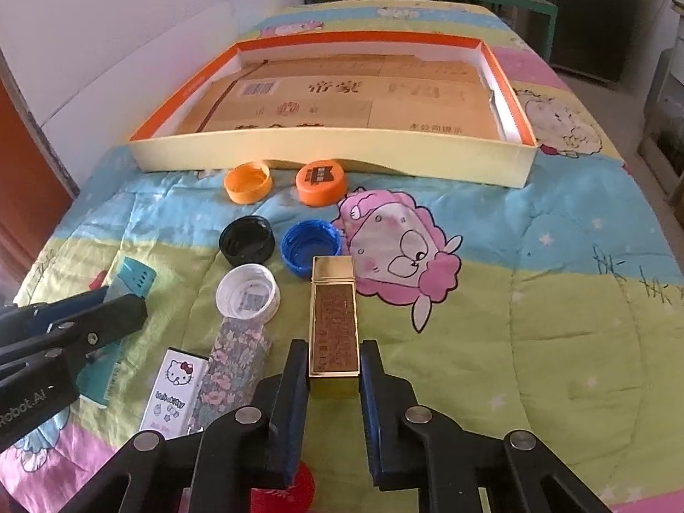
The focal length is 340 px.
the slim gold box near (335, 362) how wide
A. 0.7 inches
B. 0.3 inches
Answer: A
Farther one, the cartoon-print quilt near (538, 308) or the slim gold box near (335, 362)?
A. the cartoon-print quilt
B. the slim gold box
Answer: A
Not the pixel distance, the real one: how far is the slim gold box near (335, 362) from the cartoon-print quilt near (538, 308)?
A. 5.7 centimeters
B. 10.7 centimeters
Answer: B
